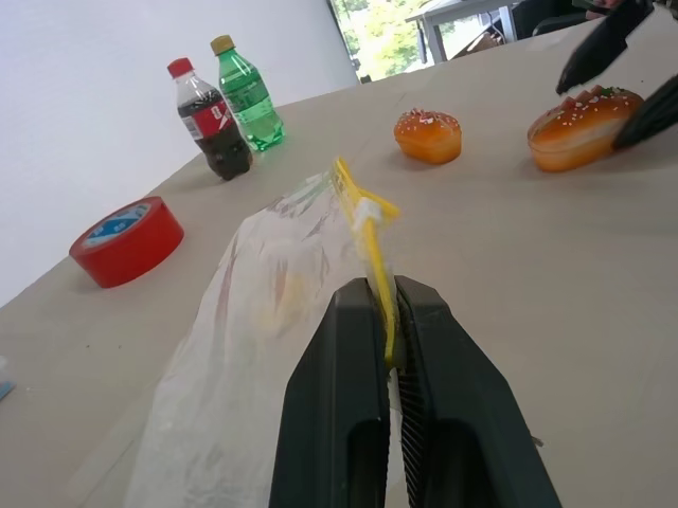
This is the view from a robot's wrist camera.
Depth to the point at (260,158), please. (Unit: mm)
I'd estimate 604 millimetres.
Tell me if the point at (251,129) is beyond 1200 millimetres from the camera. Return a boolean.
false
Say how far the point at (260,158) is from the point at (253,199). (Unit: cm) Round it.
About 14 centimetres, straight-line.
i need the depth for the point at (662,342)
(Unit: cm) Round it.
17 centimetres.
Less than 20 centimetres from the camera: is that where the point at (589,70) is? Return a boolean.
false
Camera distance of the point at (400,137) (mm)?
Close to 381 millimetres.
